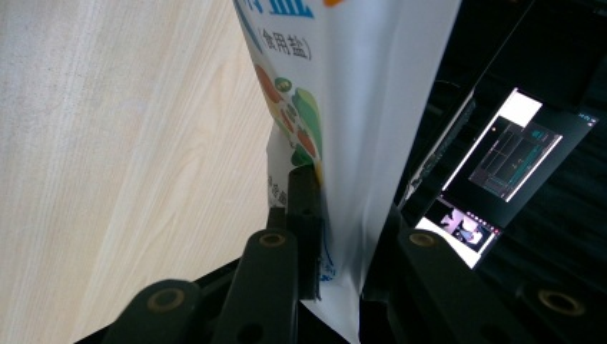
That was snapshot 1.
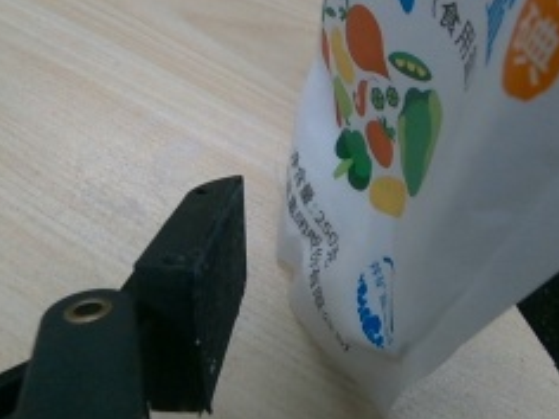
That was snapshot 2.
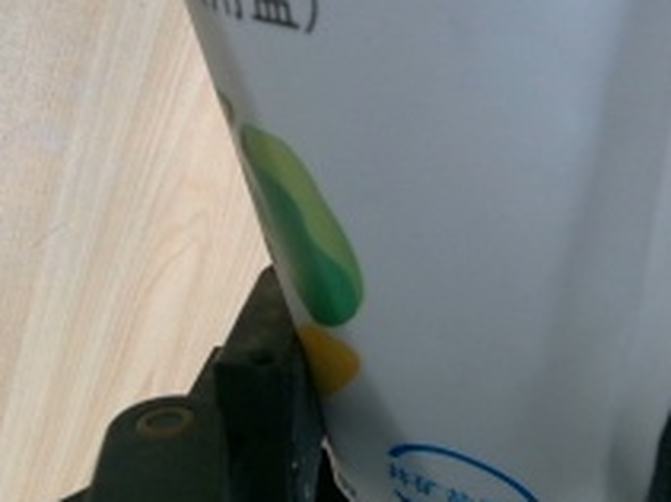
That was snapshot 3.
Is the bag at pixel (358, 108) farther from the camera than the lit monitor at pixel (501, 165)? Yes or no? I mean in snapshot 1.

No.

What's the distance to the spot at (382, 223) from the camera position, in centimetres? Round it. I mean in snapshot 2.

10 centimetres.

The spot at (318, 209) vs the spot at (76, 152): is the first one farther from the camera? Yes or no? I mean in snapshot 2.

No.

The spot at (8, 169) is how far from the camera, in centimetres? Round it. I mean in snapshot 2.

17 centimetres.

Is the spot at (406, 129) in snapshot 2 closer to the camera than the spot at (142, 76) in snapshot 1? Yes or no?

Yes.

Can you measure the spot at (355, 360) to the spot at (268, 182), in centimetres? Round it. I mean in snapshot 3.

2 centimetres.

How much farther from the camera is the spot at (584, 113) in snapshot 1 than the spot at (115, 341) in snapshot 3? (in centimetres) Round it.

98 centimetres.

